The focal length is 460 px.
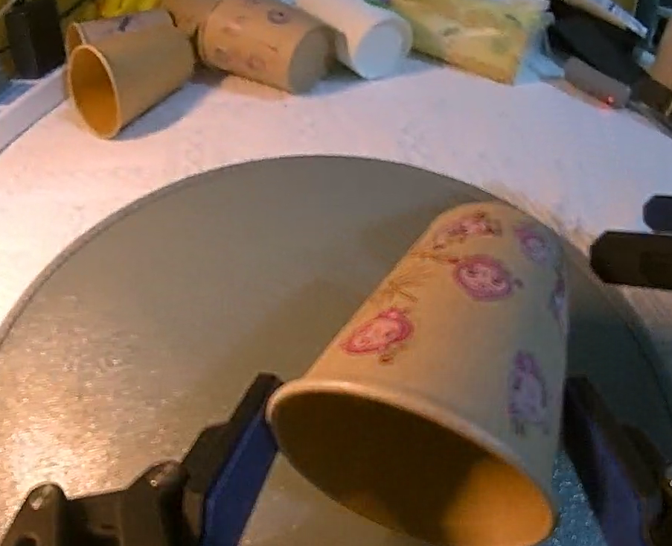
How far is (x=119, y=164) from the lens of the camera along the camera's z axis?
0.266m

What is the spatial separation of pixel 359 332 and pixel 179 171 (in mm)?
204

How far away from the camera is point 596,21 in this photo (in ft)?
1.215

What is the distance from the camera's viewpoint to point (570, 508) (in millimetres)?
127

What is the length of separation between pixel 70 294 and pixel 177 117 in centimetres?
15.8

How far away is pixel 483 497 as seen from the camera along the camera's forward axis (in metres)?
0.102

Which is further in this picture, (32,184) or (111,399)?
(32,184)

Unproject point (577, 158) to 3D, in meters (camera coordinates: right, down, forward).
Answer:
(0.156, -0.076, 0.260)

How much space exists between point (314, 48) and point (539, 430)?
28.7cm

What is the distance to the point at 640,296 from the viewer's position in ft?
0.617

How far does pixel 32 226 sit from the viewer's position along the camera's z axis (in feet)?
0.755

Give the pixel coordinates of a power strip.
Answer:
[4, 106]

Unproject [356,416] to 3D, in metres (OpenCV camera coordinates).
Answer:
(0.005, 0.039, 0.121)

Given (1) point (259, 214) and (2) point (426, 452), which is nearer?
(2) point (426, 452)

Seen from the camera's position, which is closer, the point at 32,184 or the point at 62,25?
the point at 32,184

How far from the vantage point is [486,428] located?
0.069m

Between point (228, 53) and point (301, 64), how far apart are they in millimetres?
57

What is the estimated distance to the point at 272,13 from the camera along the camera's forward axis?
0.277 m

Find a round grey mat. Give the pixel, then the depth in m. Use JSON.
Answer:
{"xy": [139, 323], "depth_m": 0.183}
